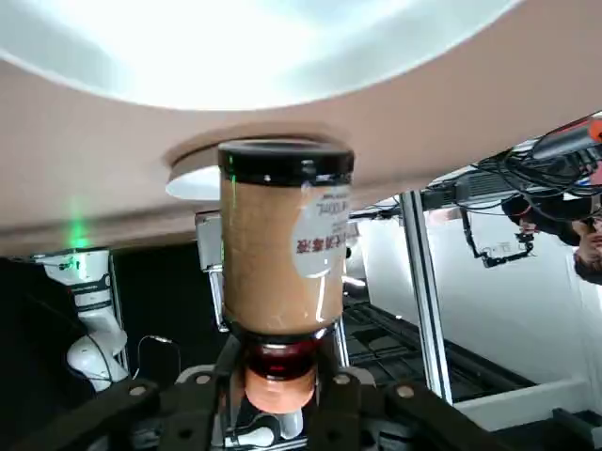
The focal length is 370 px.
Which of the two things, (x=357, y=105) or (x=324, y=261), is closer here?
(x=324, y=261)

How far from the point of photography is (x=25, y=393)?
106.9cm

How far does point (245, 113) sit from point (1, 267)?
120.5 cm

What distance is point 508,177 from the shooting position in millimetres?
609

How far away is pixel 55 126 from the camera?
0.743ft

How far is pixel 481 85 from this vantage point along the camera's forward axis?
0.266m

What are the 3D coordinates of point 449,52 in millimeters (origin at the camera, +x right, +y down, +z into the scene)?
(85, -104, 209)

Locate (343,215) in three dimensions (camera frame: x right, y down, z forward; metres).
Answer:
(0.013, -0.005, 0.117)

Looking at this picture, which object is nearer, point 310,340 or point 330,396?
point 330,396

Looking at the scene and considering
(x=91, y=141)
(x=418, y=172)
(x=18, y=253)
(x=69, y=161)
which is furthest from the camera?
(x=18, y=253)

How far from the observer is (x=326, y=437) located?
77mm

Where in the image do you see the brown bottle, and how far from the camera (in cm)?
(282, 241), 11.0 cm

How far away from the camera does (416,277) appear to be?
85.2 centimetres

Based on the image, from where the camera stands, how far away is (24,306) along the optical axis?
3.679 ft

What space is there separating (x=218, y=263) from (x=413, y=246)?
0.446 m

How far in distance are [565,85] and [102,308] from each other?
4.574 feet

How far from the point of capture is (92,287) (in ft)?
4.074

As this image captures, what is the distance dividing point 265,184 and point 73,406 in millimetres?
1465
